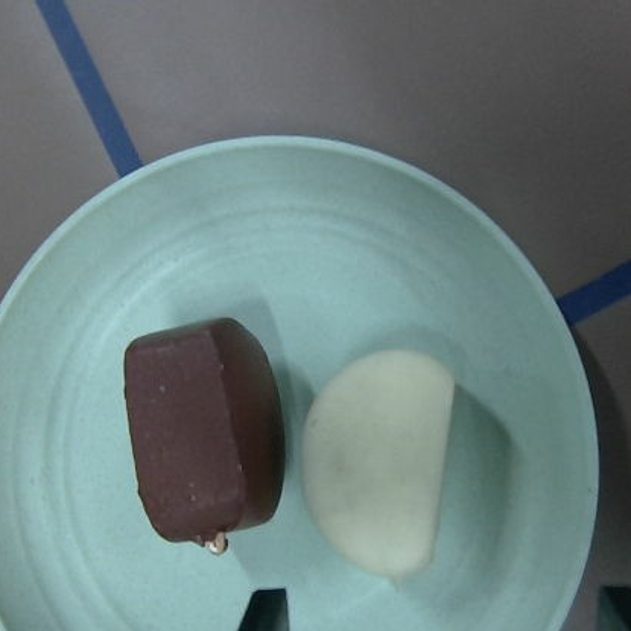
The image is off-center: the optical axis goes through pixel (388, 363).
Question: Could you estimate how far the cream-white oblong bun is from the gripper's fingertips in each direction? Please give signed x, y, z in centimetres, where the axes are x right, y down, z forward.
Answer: -1.5, -4.0, 3.4

